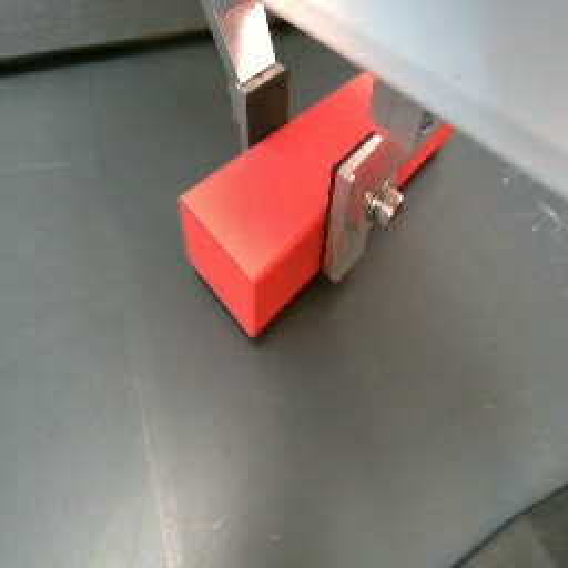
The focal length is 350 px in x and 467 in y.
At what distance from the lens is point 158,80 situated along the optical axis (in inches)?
8.20

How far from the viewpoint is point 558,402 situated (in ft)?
0.424

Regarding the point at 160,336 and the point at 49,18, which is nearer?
the point at 160,336

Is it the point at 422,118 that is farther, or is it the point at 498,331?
the point at 498,331

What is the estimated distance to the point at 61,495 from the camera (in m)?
0.103

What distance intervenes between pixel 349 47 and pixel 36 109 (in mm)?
186

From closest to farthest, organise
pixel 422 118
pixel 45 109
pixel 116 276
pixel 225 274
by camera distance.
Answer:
pixel 422 118 → pixel 225 274 → pixel 116 276 → pixel 45 109

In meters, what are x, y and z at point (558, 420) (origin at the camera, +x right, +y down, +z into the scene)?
(0.103, 0.037, 0.126)

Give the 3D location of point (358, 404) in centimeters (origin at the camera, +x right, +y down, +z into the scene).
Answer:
(2.9, 3.2, 12.3)

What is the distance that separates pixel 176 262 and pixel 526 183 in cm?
18.9

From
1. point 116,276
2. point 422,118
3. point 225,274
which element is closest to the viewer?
point 422,118

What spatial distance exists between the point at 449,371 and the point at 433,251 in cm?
4.7

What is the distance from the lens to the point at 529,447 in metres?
0.121

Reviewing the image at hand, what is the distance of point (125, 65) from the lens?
0.702 feet

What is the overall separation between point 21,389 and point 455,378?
15.6 cm

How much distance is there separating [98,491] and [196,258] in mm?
66

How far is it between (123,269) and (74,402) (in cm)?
4.4

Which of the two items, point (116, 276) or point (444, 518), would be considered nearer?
point (444, 518)

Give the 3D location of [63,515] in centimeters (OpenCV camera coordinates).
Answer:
(-6.3, 5.0, 10.1)

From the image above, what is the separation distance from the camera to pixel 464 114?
0.065 meters

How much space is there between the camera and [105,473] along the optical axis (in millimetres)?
107

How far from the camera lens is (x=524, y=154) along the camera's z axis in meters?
0.060

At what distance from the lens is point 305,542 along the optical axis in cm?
10.2
